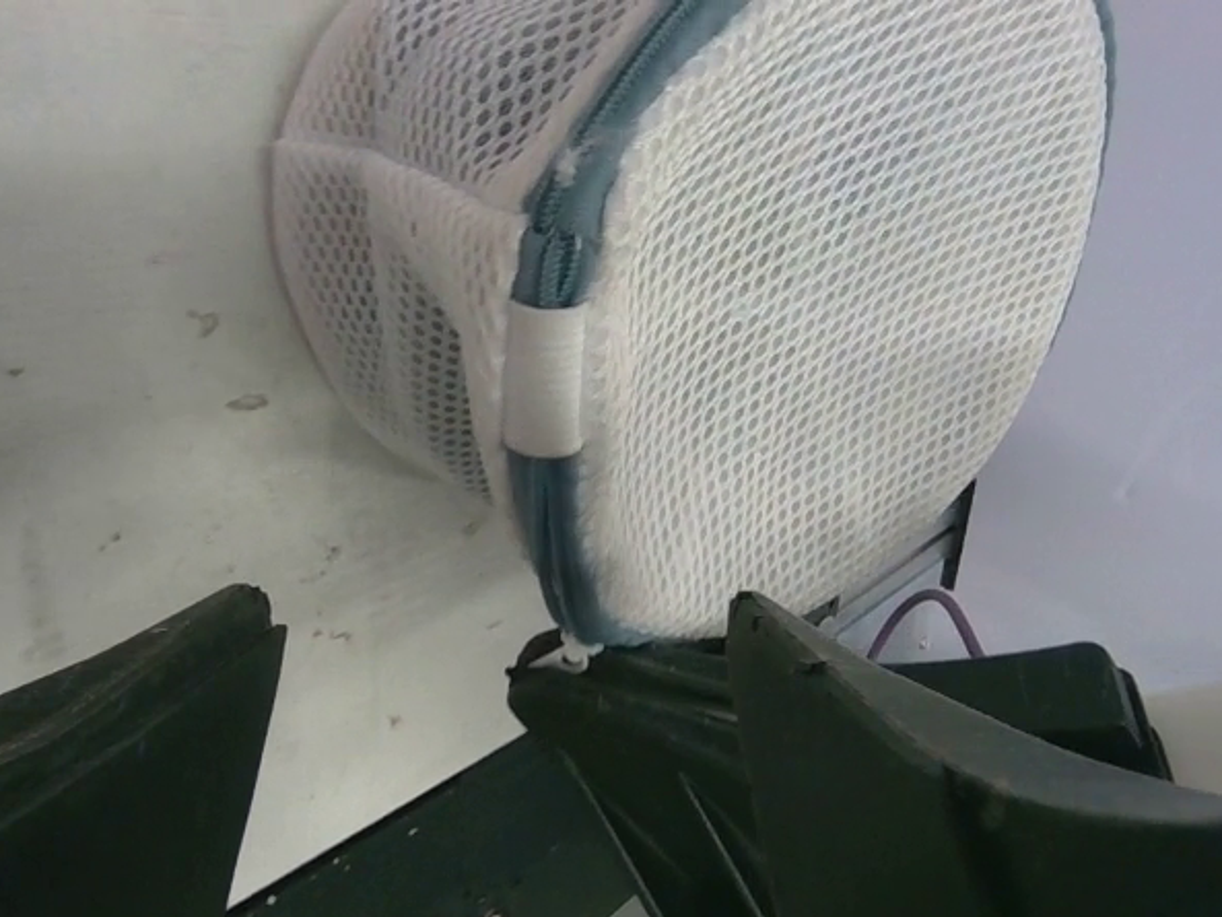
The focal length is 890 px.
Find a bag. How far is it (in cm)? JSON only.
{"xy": [681, 231], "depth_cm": 14.1}
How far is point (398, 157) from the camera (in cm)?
16.5
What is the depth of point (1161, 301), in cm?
54.6
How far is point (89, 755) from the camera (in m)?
0.09
